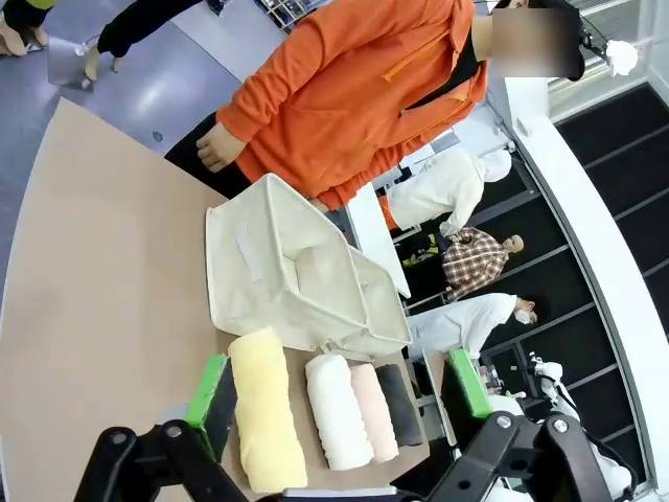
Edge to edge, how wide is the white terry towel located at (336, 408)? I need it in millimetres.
I'd put it at 77 millimetres.

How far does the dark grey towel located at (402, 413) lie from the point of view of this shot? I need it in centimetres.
Somewhere near 86.4 centimetres.

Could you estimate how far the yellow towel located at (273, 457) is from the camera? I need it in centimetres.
About 42.4 centimetres.

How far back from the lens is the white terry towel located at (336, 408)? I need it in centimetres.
Its depth is about 61.5 centimetres.

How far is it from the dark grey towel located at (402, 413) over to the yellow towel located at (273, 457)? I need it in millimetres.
Somewhere around 521 millimetres.

